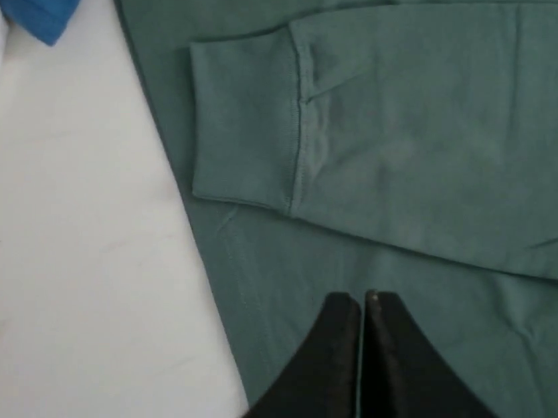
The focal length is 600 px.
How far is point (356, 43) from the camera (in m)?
0.314
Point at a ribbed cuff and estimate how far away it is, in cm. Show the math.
Pixel: (245, 69)
Opposite edges: (244, 39), (247, 203)
Size in the image = √((247 - 244)² + (203 - 39)²) = 164 px
Physical size ≈ 8.6 cm
Distance = focal length × physical size / size in the image = 600 × 8.6 / 164 = 31.5 cm
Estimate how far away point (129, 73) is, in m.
0.322
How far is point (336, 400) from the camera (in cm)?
7.8
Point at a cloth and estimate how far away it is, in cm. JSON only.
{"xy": [504, 95], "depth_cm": 31.0}
